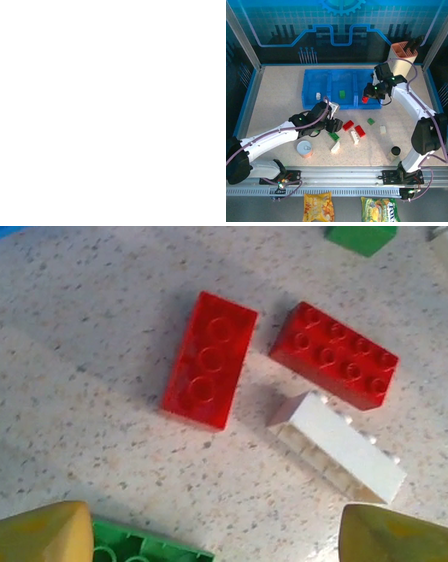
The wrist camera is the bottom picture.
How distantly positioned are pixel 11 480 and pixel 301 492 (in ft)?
0.473

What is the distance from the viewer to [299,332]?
24.7 cm

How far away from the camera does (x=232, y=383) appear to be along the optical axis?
9.02 inches

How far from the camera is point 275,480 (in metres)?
0.250

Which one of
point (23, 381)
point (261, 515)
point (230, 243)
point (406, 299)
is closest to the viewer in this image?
point (23, 381)

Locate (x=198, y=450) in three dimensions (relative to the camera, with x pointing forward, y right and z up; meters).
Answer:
(0.242, -0.013, -0.028)

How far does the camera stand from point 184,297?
25.4 cm

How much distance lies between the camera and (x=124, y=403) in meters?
0.236

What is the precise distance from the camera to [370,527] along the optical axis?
80 mm

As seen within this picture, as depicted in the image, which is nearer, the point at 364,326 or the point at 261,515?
the point at 261,515

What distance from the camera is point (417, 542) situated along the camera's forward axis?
75mm

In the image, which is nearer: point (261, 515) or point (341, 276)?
point (261, 515)

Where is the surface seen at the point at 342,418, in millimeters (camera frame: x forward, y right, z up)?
(232, 58, -11)

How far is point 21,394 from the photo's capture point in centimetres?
22.4

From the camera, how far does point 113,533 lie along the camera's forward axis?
212mm

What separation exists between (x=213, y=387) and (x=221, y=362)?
0.53 inches

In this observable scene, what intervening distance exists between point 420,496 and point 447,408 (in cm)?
5.6

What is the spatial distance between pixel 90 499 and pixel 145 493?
2.6 centimetres

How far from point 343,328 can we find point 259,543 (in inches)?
4.73

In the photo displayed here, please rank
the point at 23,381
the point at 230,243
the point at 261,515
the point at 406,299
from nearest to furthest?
the point at 23,381
the point at 261,515
the point at 230,243
the point at 406,299

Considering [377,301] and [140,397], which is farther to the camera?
[377,301]

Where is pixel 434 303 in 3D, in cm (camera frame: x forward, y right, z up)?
(29.8, 13.4, 5.8)
